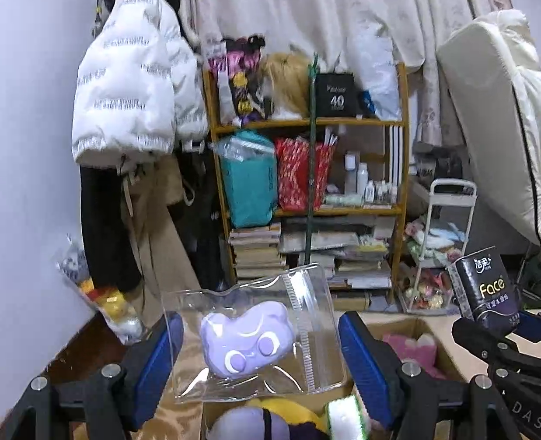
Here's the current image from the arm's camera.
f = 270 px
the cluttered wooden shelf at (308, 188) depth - 34.5 in
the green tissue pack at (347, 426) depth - 6.3 in
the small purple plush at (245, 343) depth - 4.0 in
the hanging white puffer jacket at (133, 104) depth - 22.1 in
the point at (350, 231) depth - 41.3 in
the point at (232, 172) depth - 34.5 in
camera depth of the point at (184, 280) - 39.2 in
